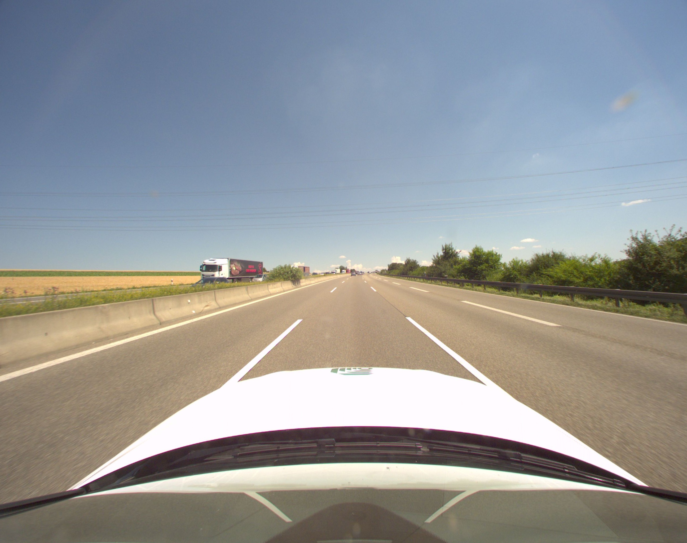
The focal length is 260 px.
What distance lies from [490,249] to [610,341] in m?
26.8

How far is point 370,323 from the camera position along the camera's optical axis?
25.2 ft

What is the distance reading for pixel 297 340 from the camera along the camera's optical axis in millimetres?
5764

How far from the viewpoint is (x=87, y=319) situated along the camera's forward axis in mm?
5855

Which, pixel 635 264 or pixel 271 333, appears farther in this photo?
pixel 635 264

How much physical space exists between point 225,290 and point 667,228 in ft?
67.4

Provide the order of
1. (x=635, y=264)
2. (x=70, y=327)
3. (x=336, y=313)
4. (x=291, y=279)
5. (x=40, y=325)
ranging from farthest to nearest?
(x=291, y=279) > (x=635, y=264) > (x=336, y=313) > (x=70, y=327) > (x=40, y=325)

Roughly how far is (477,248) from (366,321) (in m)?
26.0

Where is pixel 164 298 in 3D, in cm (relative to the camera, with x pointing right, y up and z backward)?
(-598, -91, -837)

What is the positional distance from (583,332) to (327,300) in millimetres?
10427

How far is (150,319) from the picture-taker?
7570 mm

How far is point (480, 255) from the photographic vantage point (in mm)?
28176

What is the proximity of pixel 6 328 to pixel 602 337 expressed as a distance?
11.7 meters

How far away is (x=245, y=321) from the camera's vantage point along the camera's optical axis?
26.8 ft

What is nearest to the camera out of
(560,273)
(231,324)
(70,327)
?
(70,327)

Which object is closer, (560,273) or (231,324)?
(231,324)

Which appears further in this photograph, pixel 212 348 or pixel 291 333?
pixel 291 333

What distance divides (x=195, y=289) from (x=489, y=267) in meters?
27.2

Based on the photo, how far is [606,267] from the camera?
44.0 feet

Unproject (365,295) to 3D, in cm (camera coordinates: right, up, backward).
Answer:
(116, -165, -1709)

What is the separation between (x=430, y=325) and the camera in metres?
7.32

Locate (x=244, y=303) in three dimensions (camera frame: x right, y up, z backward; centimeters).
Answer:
(-529, -169, -1308)

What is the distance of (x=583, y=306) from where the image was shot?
10.5m
